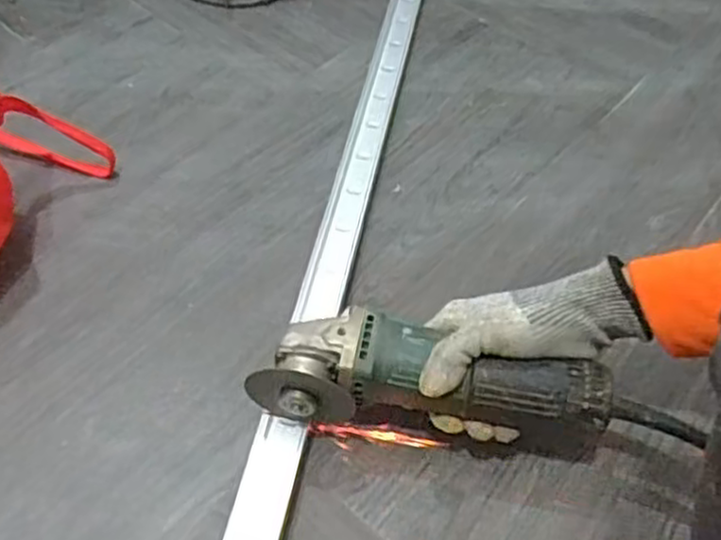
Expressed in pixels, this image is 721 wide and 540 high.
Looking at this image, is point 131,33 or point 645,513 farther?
point 131,33

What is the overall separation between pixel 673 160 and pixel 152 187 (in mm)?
591

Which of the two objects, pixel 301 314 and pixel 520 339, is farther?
pixel 301 314

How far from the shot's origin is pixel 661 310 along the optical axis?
0.513 m

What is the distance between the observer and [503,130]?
845 mm

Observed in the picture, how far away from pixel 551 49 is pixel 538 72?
2.10 inches

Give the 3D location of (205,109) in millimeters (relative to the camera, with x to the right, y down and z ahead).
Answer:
(-184, -190, 829)

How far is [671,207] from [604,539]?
380 mm

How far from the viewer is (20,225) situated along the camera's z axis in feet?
2.326

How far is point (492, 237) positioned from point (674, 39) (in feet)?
1.516

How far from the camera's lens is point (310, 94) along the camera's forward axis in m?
0.863

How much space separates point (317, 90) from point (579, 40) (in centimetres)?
36.7

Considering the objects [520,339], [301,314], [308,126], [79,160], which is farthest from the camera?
[308,126]

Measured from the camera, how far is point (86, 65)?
84.8cm

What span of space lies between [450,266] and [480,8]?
44.5 centimetres

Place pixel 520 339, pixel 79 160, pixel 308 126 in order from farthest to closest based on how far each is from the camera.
pixel 308 126 → pixel 79 160 → pixel 520 339

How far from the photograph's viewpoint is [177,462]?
0.584 m

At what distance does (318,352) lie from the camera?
0.547 meters

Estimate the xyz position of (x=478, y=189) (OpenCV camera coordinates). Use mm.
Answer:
(128, -90, 793)

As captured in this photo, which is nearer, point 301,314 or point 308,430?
point 308,430

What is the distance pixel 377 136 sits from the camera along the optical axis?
0.801 metres

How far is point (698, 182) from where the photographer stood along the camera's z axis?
835 millimetres

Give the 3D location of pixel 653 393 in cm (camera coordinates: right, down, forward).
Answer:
(25.7, 10.6, 66.8)
